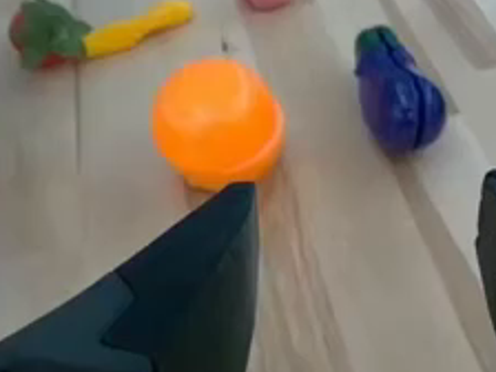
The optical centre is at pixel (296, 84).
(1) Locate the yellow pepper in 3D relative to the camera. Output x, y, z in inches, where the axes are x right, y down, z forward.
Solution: (-3.7, -1.0, 14.5)
